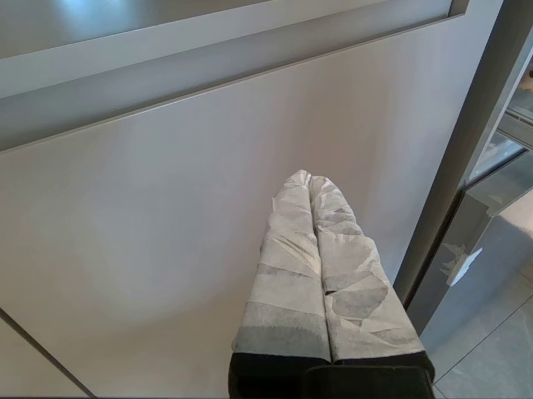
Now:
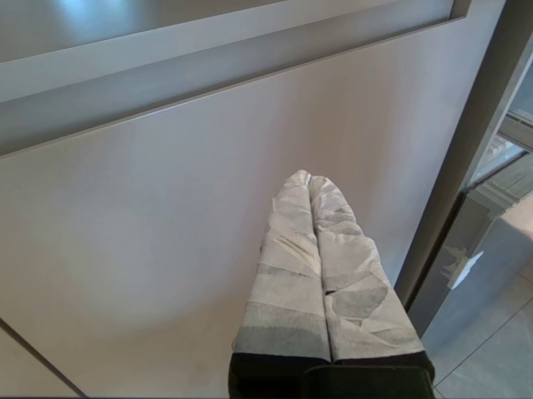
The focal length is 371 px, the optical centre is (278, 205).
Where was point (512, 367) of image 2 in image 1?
[511, 364]
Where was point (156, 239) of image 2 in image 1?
[155, 235]
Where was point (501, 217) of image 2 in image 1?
[500, 214]
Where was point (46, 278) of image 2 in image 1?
[47, 274]
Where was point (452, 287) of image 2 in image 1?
[451, 284]
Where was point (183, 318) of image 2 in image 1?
[182, 314]
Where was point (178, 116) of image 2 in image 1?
[177, 113]
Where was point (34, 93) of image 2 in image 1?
[34, 90]
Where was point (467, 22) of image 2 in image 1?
[464, 20]
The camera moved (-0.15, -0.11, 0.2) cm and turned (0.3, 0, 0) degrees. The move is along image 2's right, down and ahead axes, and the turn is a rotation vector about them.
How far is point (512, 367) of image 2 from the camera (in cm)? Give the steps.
In image 1: (511, 364)
Lens distortion: small
With the camera's turn undone = (511, 364) rotated by (-0.3, 0, 0) degrees = (512, 366)
Shift in y = 366 - 367 = -1 px, too small to triangulate
Estimated depth ≈ 126.5 cm
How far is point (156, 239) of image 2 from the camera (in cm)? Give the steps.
In image 1: (155, 235)
Lens distortion: small
With the camera's turn undone = (155, 235) rotated by (-0.3, 0, 0) degrees = (155, 237)
Shift in y = 237 - 239 = -2 px, too small to triangulate
Estimated depth ≈ 31.3 cm
